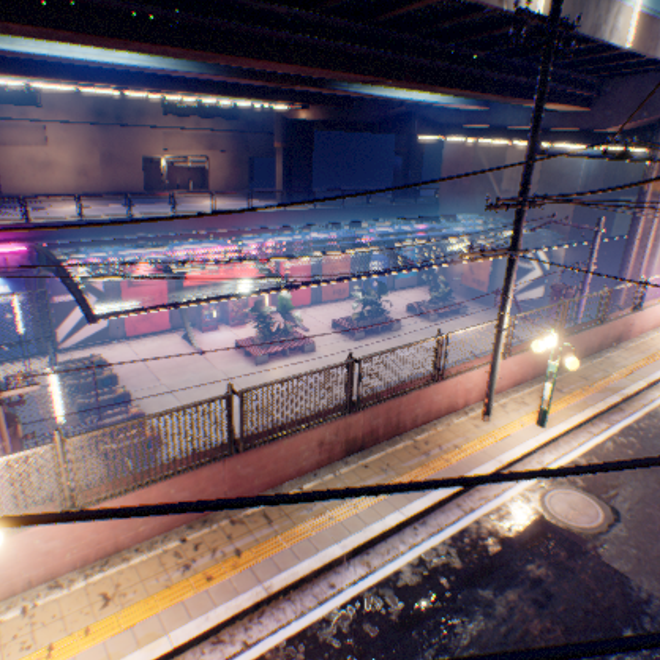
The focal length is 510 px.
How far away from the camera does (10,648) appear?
260 inches

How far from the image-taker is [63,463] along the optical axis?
7.19 metres

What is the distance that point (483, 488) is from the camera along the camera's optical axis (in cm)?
998

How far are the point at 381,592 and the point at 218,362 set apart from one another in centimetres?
2203

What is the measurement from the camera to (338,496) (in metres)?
1.83

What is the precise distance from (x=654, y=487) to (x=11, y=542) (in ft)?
37.5

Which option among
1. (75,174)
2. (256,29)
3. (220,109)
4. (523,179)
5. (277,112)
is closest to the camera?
(523,179)

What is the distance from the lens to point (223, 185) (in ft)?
173

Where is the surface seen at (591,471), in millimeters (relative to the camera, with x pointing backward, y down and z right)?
(-1946, 557, 1034)

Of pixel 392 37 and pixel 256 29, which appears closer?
pixel 256 29

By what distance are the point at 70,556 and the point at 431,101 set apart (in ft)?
74.1

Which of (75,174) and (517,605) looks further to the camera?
(75,174)

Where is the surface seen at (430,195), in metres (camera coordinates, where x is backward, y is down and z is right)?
(-61.34, -16.61, 12.44)

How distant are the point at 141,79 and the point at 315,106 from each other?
38.9 feet

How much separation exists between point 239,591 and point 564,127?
2321 cm

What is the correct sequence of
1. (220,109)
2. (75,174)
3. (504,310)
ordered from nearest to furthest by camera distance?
(504,310), (75,174), (220,109)

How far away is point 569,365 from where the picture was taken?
10.8 m

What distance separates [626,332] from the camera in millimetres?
17017

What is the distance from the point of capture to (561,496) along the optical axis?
983 centimetres

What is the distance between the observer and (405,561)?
8.26 meters

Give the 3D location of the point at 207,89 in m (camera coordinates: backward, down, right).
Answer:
(-28.12, -13.29, -6.67)

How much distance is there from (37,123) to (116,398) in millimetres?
31312

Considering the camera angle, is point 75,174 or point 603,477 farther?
point 75,174
